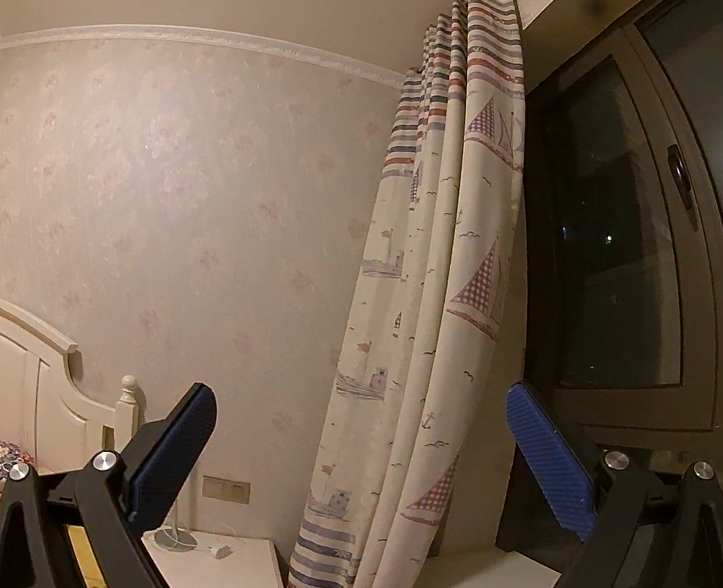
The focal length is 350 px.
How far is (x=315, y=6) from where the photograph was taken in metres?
1.296

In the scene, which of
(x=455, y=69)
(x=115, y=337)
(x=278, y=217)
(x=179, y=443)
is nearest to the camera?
(x=179, y=443)

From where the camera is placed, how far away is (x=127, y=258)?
3.602 feet

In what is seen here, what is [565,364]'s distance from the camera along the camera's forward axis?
2.714ft

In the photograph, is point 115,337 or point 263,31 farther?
point 263,31

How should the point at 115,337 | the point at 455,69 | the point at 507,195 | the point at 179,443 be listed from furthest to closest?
the point at 115,337
the point at 455,69
the point at 507,195
the point at 179,443

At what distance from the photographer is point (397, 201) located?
3.850 ft

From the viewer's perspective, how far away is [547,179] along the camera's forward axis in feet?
3.460

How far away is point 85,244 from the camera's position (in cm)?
104.5

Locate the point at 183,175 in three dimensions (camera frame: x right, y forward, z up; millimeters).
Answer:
(-705, 1217, 462)

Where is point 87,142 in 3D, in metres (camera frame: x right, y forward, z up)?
(-1.201, 1.093, 0.654)

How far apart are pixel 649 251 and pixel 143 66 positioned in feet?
6.922

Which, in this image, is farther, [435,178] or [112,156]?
[112,156]

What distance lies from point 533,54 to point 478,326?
118.5 centimetres

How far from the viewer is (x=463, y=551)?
792 mm

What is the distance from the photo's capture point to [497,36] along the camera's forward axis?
85.8cm

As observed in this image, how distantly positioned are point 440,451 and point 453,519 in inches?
17.18

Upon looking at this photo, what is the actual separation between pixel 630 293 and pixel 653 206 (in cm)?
23.1

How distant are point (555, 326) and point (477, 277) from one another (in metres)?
0.453

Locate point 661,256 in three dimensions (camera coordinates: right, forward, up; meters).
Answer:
(0.696, 0.596, 0.080)

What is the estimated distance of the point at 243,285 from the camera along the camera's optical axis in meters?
1.226

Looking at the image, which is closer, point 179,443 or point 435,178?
point 179,443

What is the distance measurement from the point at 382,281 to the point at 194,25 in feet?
5.588
